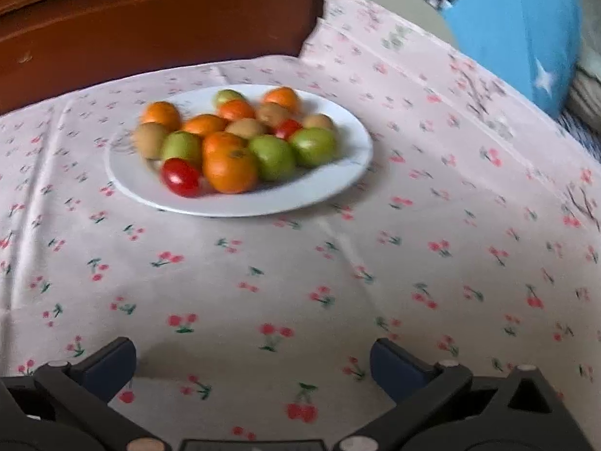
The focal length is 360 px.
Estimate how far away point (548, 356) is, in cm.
13.8
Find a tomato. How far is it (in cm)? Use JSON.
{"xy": [179, 176], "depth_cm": 20.6}
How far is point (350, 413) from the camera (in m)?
0.132
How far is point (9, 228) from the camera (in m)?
0.219
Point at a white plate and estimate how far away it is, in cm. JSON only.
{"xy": [131, 174], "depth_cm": 23.2}
